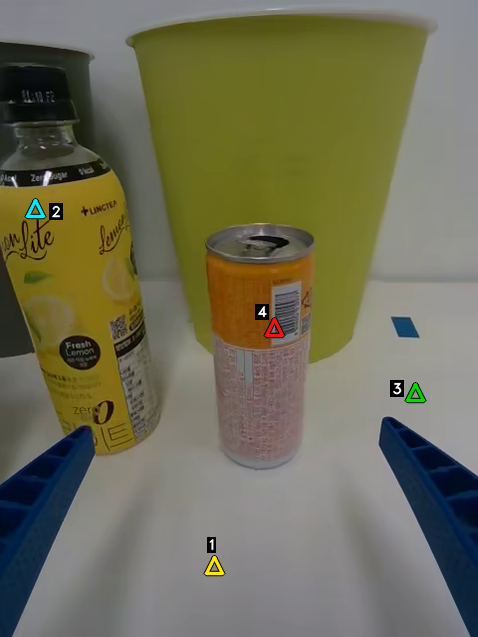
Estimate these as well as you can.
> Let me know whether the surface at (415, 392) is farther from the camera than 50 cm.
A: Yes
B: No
B
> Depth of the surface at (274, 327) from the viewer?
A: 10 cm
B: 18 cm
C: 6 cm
B
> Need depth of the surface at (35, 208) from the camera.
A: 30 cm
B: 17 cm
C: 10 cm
B
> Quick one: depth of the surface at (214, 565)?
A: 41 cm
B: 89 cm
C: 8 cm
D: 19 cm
D
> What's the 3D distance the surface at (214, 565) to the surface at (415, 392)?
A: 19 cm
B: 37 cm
A
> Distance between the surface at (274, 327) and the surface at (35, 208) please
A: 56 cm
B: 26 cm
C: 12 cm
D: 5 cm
C
